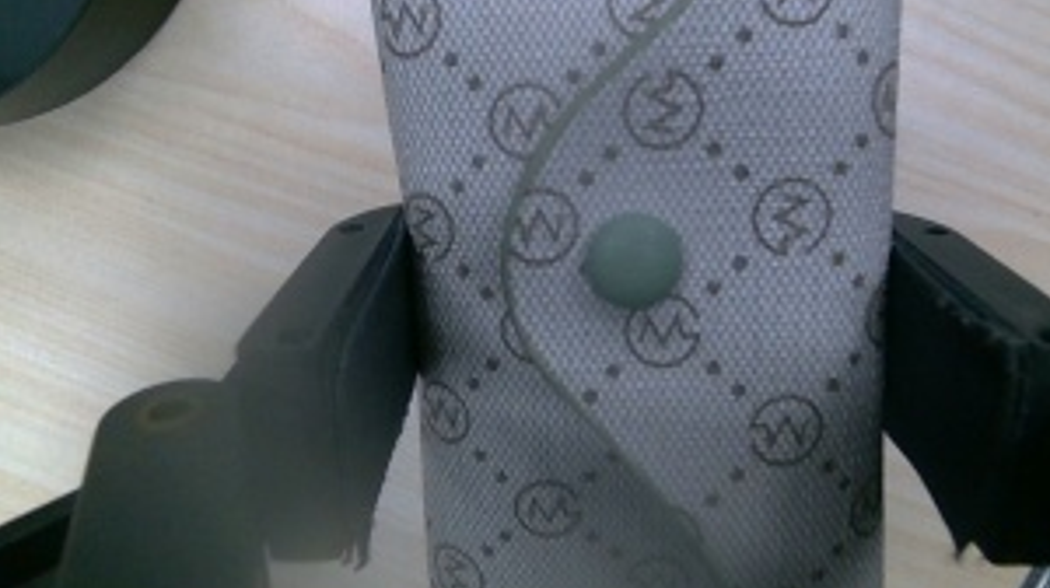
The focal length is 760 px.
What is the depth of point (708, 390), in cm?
7.9
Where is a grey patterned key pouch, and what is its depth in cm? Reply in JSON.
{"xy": [635, 29], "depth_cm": 7.3}
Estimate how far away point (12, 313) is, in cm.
19.2
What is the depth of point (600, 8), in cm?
7.3
